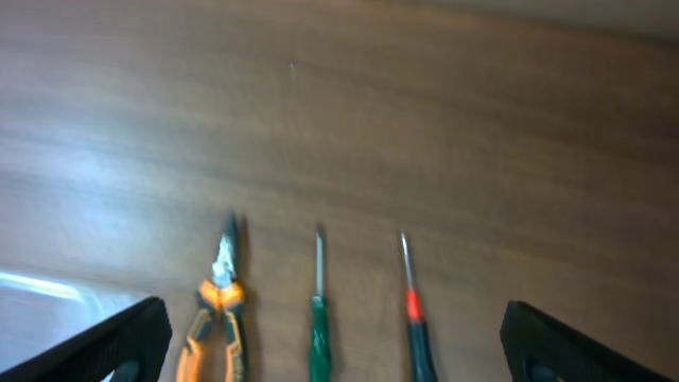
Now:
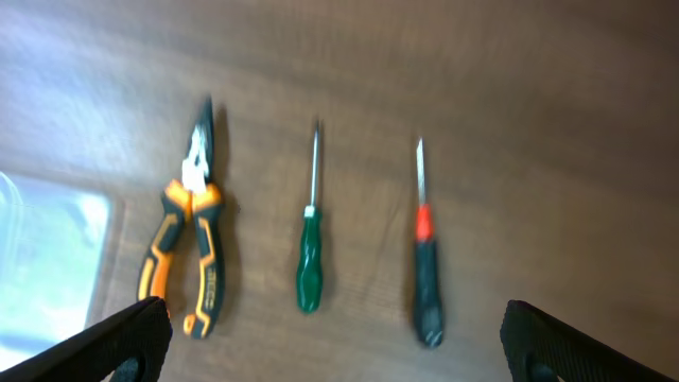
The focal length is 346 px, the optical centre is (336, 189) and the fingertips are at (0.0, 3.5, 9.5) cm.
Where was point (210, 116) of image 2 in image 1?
[234, 226]
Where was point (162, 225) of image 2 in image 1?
[196, 318]
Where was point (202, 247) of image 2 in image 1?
[228, 336]
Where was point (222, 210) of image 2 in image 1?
[245, 303]
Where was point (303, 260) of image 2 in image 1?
[314, 345]
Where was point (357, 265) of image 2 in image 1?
[360, 346]
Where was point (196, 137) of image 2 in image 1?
[223, 244]
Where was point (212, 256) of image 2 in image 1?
[238, 344]
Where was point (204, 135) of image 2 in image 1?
[230, 242]
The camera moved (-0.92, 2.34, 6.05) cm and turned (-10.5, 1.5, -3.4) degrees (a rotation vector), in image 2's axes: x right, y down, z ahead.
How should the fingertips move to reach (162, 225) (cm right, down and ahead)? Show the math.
In image 1: (196, 318)
Lens distortion: small
Corrected for the turn = (196, 318) rotated by (10.5, -1.5, 3.4) degrees = (187, 242)
Shift in x = 187 − 162 = 25 px
Pixels from centre = 187 − 336 = -149 px
Depth = (focal length × move right − pixels from centre × move ahead) ÷ shift = (346 × (-0.92) − (-149) × 6.05) ÷ 25 = (-318.32 − (-901.45)) ÷ 25 = 583.13 ÷ 25 = 23.3 cm
Right of the camera = (x − centre x) × depth ÷ focal length = (162 − 336) × 23.3 ÷ 346 = -11.7 cm
Down from the camera = (y − centre y) × depth ÷ focal length = (225 − 189) × 23.3 ÷ 346 = 2.4 cm
From the fingertips = (right, down, depth) − fingertips = (-11.7, 2.4, 23.3) − (0.0, 3.5, 9.5) = (-11.7, -1.1, 13.8) cm
Would the fingertips close on that exact spot? no
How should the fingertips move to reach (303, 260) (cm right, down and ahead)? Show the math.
In image 1: (314, 345)
Lens distortion: small, but there's too little parallax to triangulate reliably
Estimated depth ≈ 23.6 cm
Right of the camera = (x − centre x) × depth ÷ focal length = (303 − 336) × 23.6 ÷ 346 = -2.3 cm
Down from the camera = (y − centre y) × depth ÷ focal length = (260 − 189) × 23.6 ÷ 346 = 4.8 cm
From the fingertips = (right, down, depth) − fingertips = (-2.3, 4.8, 23.6) − (0.0, 3.5, 9.5) = (-2.3, 1.3, 14.1) cm
Would the fingertips close on that exact spot? no
